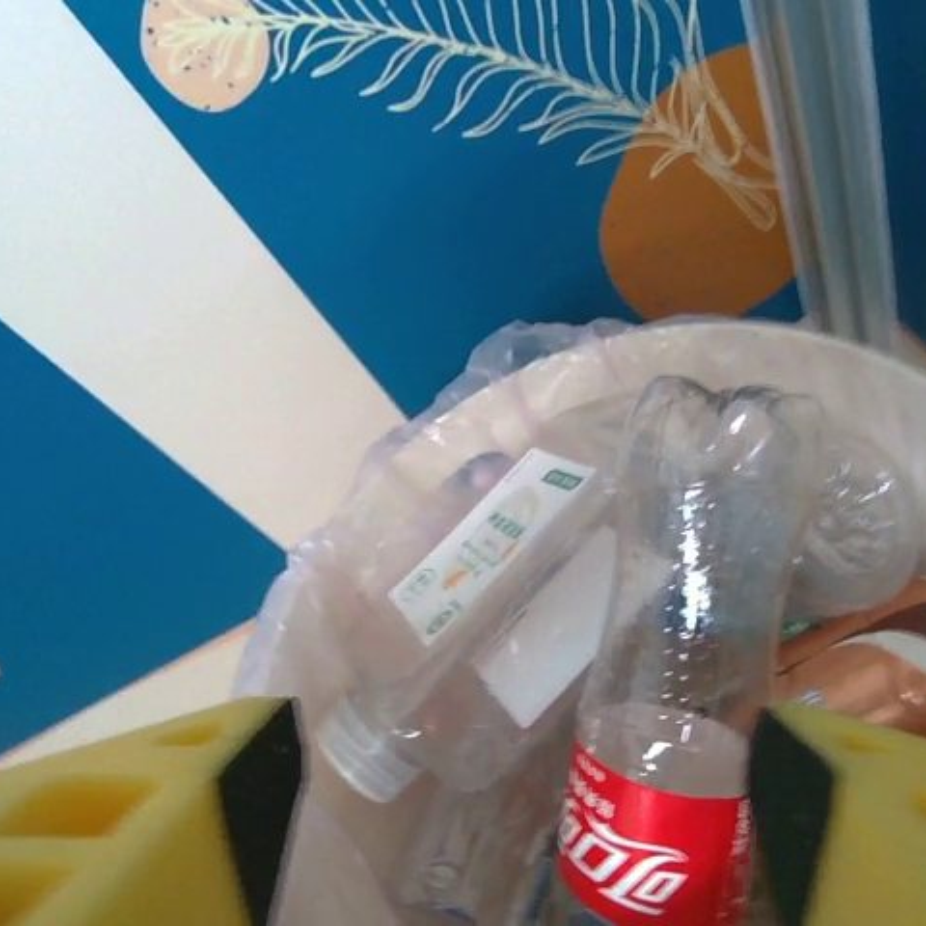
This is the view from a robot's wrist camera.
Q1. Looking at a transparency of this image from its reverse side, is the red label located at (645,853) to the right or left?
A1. Left

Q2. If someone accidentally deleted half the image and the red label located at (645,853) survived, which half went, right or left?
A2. Left

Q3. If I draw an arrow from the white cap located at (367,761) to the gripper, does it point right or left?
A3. Right

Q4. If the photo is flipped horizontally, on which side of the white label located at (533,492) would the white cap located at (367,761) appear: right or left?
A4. Right

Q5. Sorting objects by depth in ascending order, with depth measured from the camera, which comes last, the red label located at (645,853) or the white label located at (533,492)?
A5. The white label

